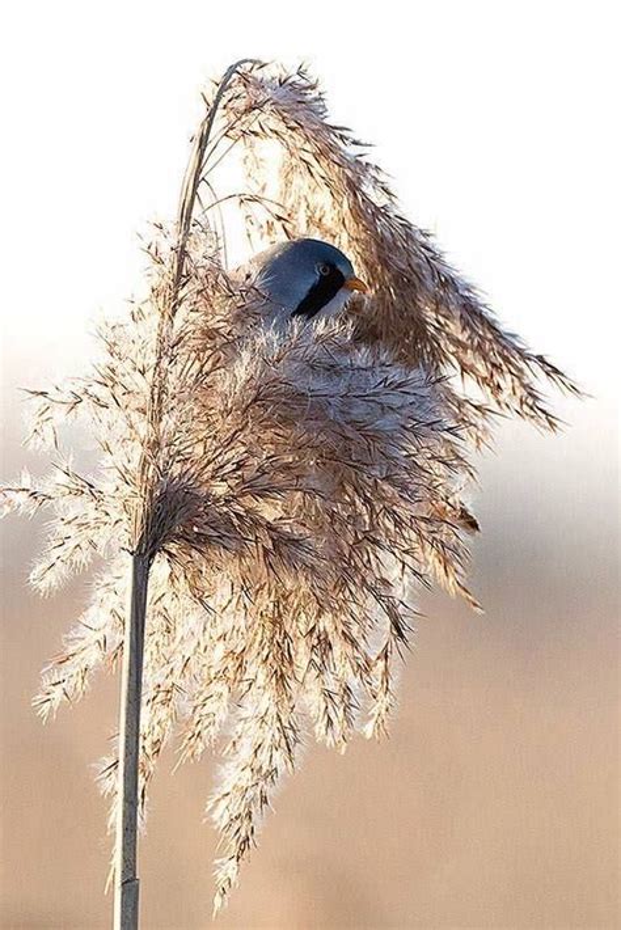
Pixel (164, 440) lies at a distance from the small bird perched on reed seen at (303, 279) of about 6.5cm.
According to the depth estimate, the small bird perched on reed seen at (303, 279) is 56.1cm from the camera.
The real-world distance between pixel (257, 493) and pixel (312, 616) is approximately 4.3cm.
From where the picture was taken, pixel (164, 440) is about 52.9cm away.
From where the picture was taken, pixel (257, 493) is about 52.9cm away.
